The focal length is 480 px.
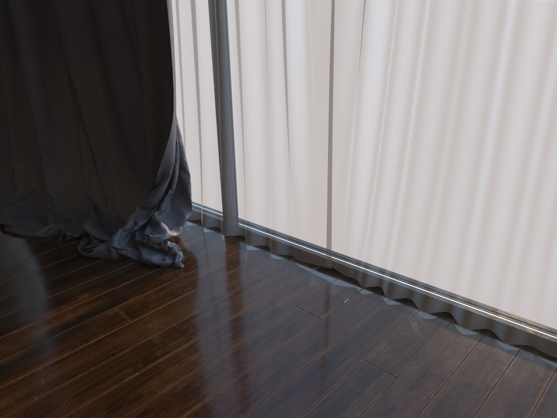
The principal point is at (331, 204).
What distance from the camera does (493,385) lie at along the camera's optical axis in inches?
61.3

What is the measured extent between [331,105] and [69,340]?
128 centimetres

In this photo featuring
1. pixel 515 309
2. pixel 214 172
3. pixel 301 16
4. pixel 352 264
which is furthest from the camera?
pixel 214 172

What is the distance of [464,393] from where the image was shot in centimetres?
152

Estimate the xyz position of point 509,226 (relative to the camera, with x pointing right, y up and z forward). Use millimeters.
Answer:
(611, -75, 1634)

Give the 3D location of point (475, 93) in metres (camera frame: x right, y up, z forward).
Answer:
(0.47, 0.36, 1.54)

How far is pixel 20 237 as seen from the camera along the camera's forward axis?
2387mm

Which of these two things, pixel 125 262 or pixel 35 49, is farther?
pixel 35 49

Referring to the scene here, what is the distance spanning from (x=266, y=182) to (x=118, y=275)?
0.76 meters

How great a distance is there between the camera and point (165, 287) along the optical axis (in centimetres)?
202

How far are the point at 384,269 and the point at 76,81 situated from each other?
1.78 meters

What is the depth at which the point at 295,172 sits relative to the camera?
2031 millimetres

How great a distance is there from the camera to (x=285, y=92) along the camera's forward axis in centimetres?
192

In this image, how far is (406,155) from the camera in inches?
69.5

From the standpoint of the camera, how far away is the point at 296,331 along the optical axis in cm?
178

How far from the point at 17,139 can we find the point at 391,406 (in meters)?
2.49

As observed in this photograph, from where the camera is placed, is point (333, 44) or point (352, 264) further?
point (352, 264)

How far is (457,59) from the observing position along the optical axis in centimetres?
155

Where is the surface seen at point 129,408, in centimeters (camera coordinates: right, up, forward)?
(-60, -61, 143)

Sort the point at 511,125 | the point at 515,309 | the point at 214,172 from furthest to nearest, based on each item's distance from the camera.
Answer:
the point at 214,172, the point at 515,309, the point at 511,125

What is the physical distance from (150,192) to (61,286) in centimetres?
56

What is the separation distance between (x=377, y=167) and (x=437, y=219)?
296mm

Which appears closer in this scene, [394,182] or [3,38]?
[394,182]
